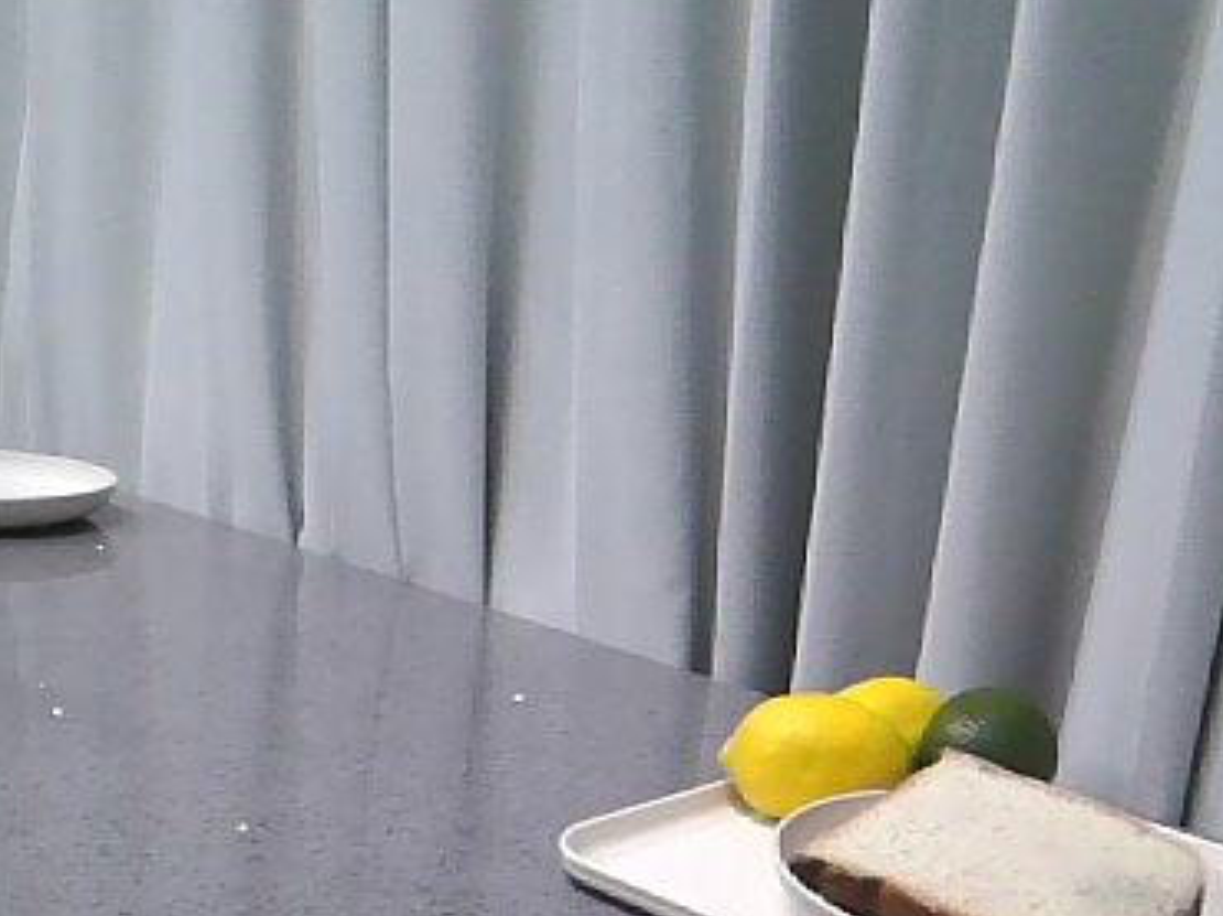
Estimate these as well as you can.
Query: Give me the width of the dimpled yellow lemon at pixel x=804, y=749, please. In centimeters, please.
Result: Approximately 4.9 centimeters
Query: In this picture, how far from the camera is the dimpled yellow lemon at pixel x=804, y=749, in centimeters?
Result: Approximately 75.6 centimeters
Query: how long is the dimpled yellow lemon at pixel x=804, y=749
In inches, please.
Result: Approximately 3.1 inches
